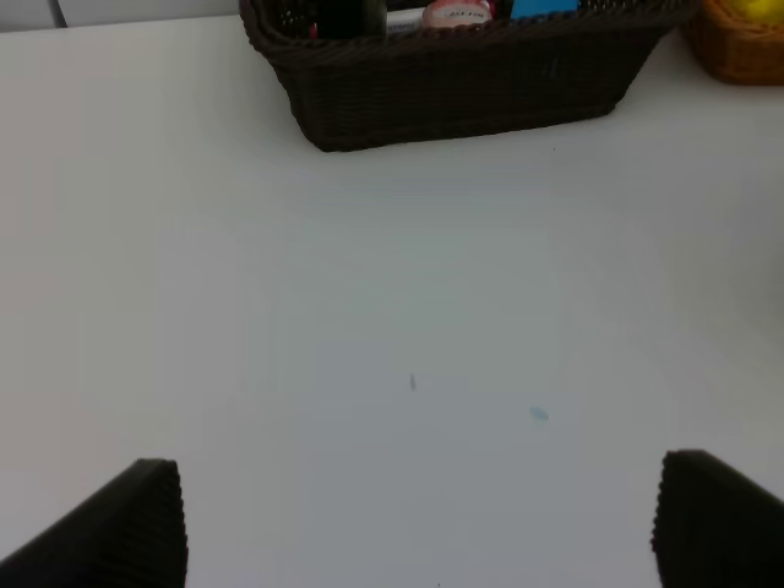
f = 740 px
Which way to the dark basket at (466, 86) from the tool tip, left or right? Right.
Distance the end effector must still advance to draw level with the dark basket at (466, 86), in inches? 15.7 inches.
